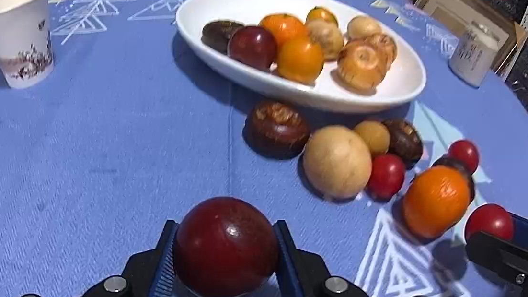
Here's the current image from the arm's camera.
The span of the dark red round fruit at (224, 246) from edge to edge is 3.8 centimeters.
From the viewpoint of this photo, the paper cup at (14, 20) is 17.5 centimeters away.
